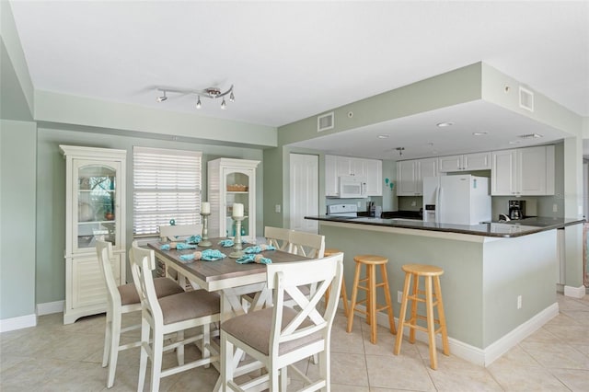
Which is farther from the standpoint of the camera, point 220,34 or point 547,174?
point 547,174

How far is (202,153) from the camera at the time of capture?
445 centimetres

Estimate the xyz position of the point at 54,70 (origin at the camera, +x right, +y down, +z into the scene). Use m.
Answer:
(-2.02, -1.06, 2.62)

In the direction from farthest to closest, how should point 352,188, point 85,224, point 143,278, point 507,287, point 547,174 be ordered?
point 352,188, point 547,174, point 85,224, point 507,287, point 143,278

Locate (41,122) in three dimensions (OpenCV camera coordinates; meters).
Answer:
(-2.60, -0.75, 3.21)

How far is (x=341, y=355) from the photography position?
8.24ft

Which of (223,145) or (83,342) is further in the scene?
(223,145)

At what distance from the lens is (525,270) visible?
2926mm

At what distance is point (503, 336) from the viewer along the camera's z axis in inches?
103

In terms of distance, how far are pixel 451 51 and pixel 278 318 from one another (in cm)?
220

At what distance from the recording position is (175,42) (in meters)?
2.15

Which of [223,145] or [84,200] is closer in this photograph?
[84,200]

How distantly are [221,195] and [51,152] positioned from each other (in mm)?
1934

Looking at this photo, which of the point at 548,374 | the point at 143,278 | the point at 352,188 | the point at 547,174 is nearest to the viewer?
the point at 143,278

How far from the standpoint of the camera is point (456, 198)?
16.4ft

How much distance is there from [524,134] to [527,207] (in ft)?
5.99

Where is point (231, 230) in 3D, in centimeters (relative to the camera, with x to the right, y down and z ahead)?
(-89, 49, 442)

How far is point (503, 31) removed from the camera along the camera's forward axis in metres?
2.01

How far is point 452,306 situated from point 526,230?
840 millimetres

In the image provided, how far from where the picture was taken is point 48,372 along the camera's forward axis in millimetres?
2320

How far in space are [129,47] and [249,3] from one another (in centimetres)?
106

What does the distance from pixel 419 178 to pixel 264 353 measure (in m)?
5.49

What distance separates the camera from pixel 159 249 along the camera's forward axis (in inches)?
98.4
